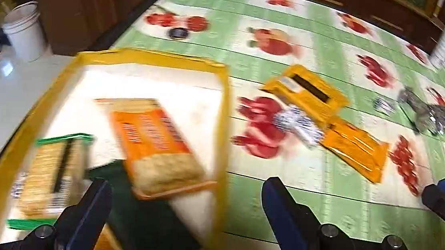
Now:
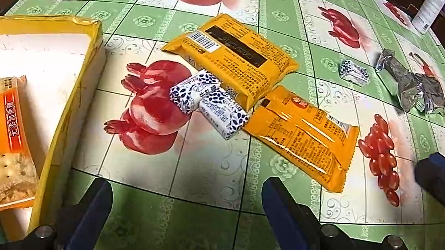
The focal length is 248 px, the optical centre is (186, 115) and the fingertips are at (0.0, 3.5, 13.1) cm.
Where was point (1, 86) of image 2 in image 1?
[150, 104]
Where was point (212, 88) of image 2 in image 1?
[301, 117]
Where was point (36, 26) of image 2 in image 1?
[167, 60]
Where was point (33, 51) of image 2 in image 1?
[160, 80]
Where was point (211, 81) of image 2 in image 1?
[300, 112]
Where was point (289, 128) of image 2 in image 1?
[347, 142]
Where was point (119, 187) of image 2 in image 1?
[250, 179]
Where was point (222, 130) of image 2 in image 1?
[309, 144]
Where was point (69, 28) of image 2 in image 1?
[199, 67]
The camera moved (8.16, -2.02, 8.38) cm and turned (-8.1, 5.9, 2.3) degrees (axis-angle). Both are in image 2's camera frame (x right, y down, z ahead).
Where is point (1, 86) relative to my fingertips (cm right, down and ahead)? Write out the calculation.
Match in image 1: (150, 104)
Lens distortion: too large to triangulate
Depth: about 15.3 cm
Right of the camera: about -14.4 cm
Down from the camera: about -2.3 cm
Offset = (right, down, depth) - fingertips = (-14.4, -2.3, 15.3) - (0.0, 3.5, 13.1) = (-14.4, -5.8, 2.2) cm
Between the fingers? no
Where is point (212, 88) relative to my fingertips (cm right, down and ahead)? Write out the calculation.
Match in image 1: (301, 117)
Lens distortion: too large to triangulate
Depth: about 18.2 cm
Right of the camera = (x - centre x) * depth / focal length = (212 - 186) * 18.2 / 248 = 1.9 cm
Down from the camera = (y - centre y) * depth / focal length = (88 - 115) * 18.2 / 248 = -2.0 cm
Offset = (right, down, depth) - fingertips = (1.9, -2.0, 18.2) - (0.0, 3.5, 13.1) = (1.9, -5.5, 5.1) cm
Between the fingers? no
